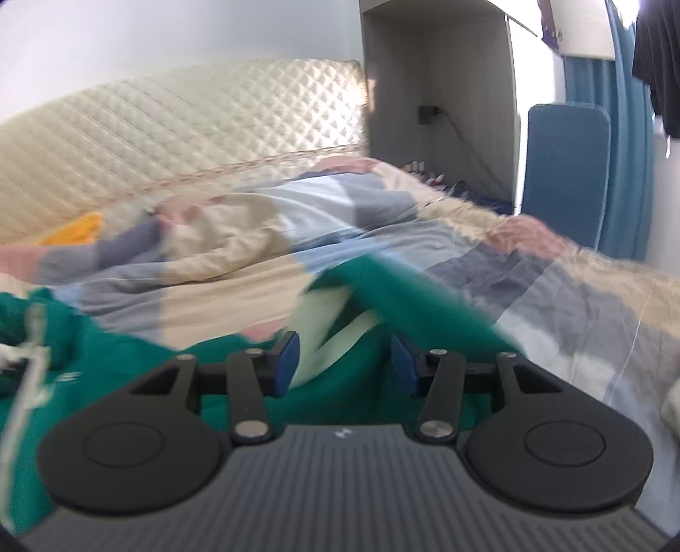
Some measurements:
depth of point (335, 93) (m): 1.073
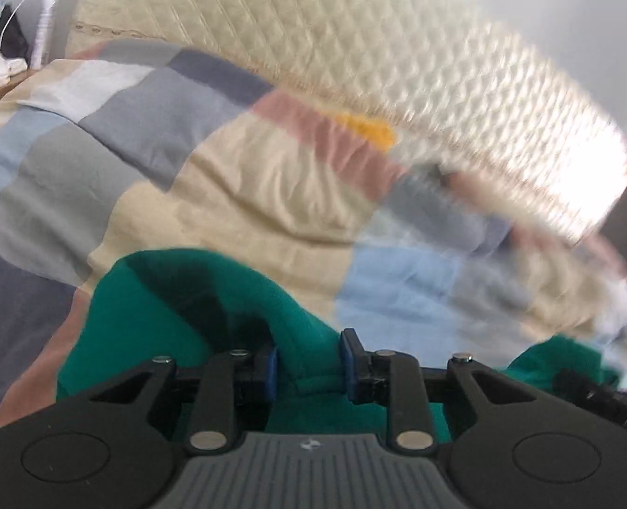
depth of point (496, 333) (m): 0.439
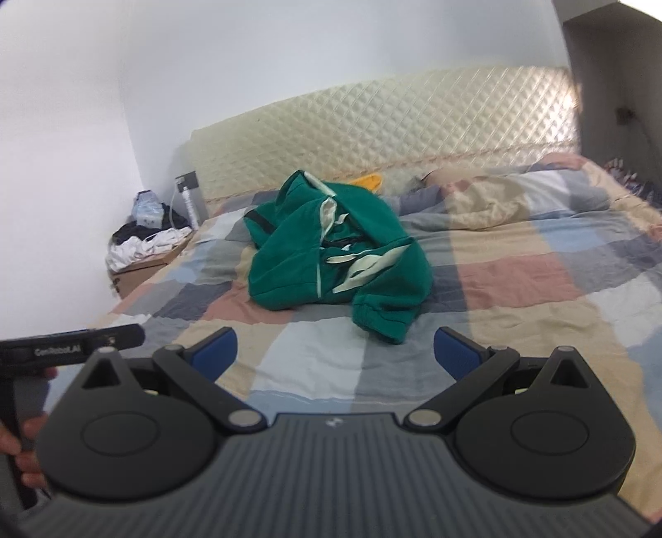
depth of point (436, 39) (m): 1.011
